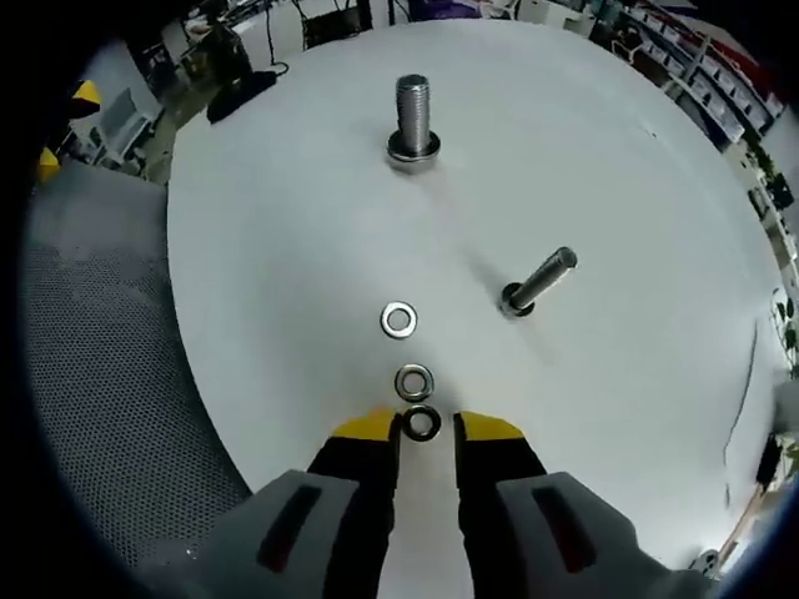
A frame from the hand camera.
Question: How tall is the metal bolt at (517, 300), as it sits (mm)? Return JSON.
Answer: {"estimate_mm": 59}

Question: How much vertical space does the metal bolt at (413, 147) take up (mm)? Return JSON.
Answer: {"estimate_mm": 66}

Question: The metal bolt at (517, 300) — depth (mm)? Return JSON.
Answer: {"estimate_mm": 126}

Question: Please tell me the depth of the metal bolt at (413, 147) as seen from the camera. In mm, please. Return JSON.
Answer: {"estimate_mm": 148}

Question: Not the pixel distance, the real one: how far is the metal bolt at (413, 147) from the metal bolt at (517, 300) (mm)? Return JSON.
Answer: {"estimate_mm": 112}

